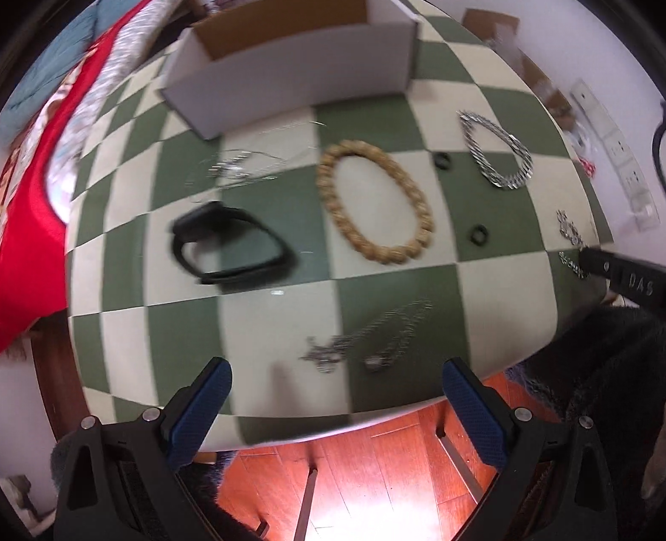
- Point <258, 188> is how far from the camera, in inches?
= 6.3
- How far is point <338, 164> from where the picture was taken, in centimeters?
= 15.6
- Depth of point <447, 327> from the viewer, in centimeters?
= 13.3
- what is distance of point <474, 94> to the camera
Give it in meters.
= 0.155
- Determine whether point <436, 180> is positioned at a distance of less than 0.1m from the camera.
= No.
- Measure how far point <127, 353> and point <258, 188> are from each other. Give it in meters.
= 0.168
